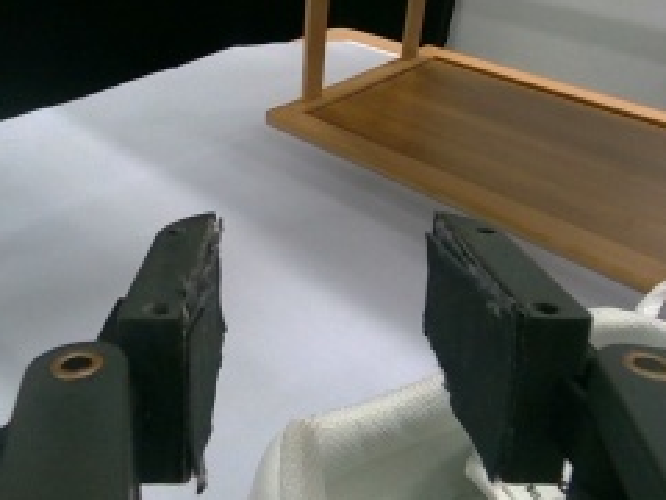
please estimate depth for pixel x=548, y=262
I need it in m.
Roughly 0.354 m.
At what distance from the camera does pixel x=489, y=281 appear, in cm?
Roughly 8.4 cm.
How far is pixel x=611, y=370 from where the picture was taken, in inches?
Roughly 2.8 in.
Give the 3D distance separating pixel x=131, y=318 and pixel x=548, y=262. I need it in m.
Roughly 0.317 m.
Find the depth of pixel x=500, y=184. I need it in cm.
Roughly 40.9 cm.
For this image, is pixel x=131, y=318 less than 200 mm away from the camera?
Yes.
